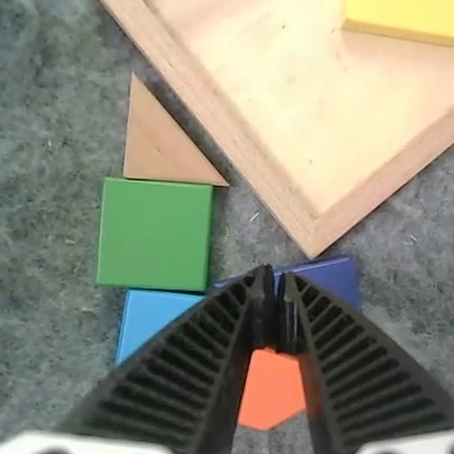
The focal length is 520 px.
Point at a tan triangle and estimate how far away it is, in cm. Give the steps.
Position in the image: (162, 142)
Edge pixels: (124, 177), (181, 128)
Apparent span = √((181 − 124)² + (177 − 128)²) = 75 px
Actual span ≈ 2.6 cm
Depth = focal length × actual span ÷ apparent span = 520 × 2.6 ÷ 75 = 18.0 cm
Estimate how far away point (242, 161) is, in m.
0.187
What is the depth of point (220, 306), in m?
0.113
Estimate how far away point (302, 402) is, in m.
0.184
